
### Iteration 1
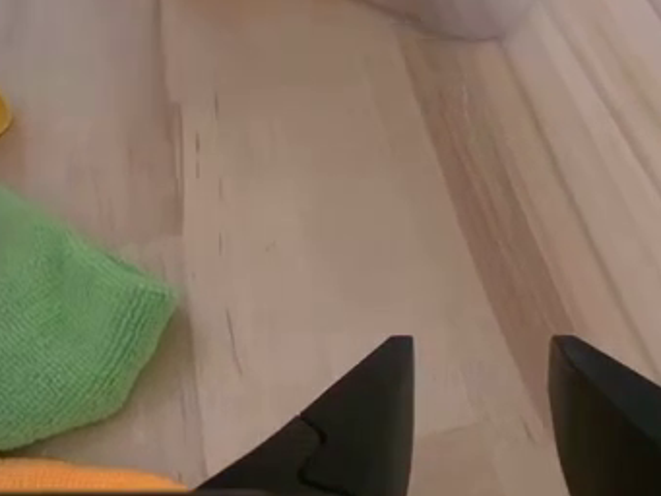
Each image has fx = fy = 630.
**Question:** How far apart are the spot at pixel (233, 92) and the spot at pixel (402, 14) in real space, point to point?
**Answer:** About 3.8 in.

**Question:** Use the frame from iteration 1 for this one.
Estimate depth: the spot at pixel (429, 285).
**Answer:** About 9.5 in.

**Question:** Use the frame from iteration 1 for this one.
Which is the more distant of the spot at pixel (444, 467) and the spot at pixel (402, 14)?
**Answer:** The spot at pixel (402, 14).


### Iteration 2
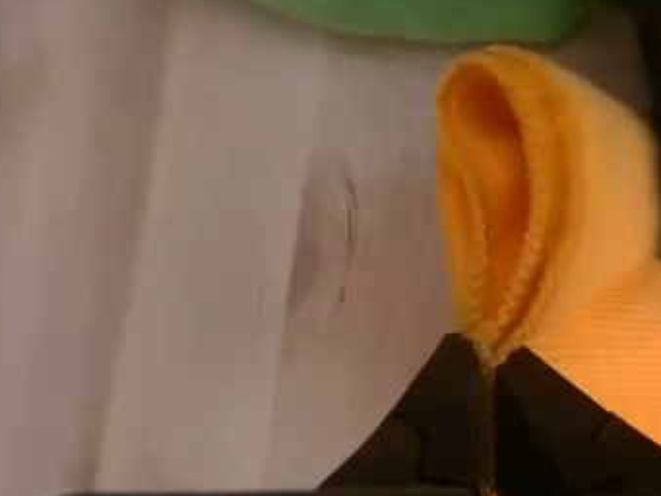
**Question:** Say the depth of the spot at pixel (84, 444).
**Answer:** About 7.2 in.

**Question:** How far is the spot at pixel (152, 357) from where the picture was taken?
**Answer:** About 7.1 in.

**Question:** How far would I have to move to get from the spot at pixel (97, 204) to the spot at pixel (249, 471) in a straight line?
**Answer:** About 3.3 in.


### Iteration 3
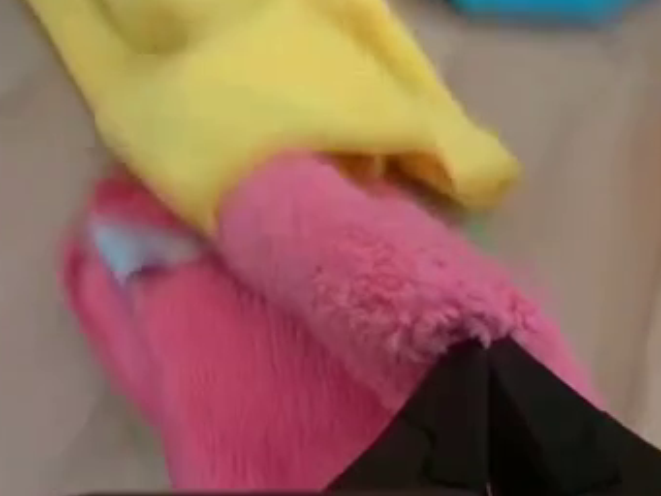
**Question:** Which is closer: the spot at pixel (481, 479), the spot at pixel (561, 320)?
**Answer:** The spot at pixel (481, 479).

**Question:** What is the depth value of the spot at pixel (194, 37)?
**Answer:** About 8.8 in.


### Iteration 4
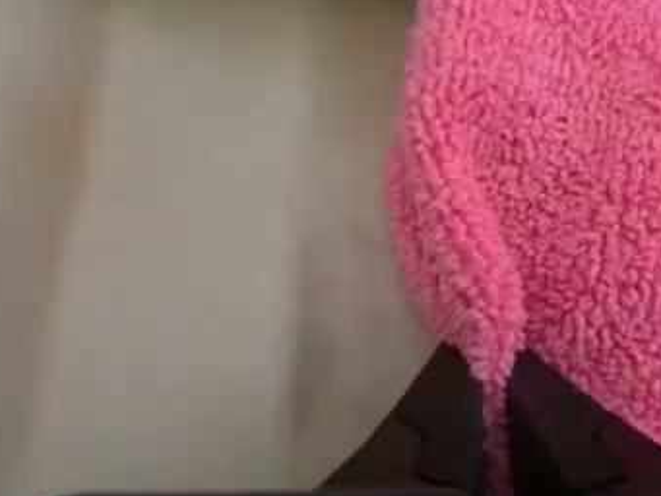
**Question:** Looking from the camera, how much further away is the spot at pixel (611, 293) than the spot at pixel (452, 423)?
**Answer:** About 1.1 in.

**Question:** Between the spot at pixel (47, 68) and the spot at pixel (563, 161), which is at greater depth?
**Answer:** The spot at pixel (47, 68).

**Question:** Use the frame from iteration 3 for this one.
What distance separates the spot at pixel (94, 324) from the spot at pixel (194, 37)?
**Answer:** About 3.9 in.

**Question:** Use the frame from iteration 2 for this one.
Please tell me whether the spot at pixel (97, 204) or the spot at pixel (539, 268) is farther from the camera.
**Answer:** The spot at pixel (97, 204).

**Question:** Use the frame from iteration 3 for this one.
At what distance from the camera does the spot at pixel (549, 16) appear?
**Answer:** About 12.7 in.

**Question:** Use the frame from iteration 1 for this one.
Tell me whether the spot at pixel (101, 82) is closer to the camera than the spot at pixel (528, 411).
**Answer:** No.

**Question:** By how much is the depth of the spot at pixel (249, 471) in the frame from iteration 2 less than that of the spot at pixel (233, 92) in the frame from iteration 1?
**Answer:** 4.9 in.

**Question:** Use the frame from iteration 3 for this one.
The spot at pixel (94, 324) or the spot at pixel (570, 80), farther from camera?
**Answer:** The spot at pixel (570, 80).

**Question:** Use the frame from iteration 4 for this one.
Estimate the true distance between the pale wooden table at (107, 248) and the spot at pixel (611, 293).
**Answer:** About 3.5 in.

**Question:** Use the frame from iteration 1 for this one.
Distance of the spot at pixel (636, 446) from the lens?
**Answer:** About 2.7 in.

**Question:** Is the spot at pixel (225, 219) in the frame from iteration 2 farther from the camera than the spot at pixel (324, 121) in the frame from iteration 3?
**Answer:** No.

